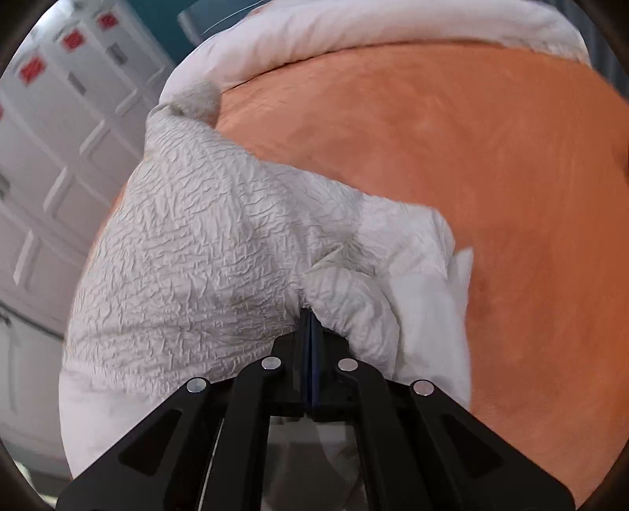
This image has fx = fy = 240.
- I'd like the distance from the camera to pixel 366,54.
a: 47.5 cm
b: 99.9 cm
- a
- Depth of pixel 338,129 from the viewer?
a: 47.8 cm
b: 22.9 cm
c: 33.0 cm
- c
- How far would I have to move to get from pixel 418,185 to pixel 516,271 in a straight line?
a: 27.6 cm
b: 13.5 cm
- b
- distance from camera to pixel 418,185?
a: 23.4 cm
b: 11.0 cm
c: 49.9 cm
- a
- which one is more distant pixel 516,271 or pixel 339,119
a: pixel 516,271
b: pixel 339,119
- b
